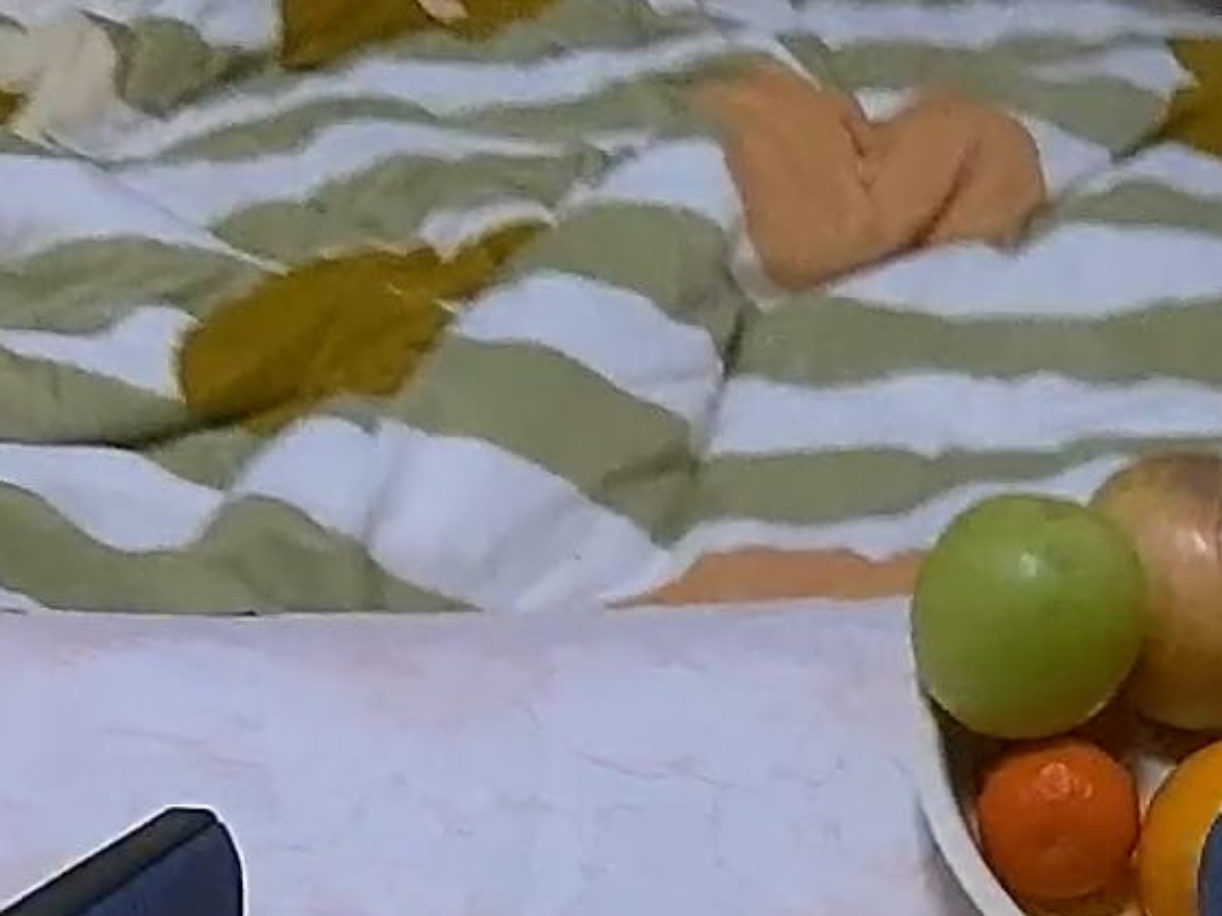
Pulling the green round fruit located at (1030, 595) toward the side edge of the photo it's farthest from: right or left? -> left
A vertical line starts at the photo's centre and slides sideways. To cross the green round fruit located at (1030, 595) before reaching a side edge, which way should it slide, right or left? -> right
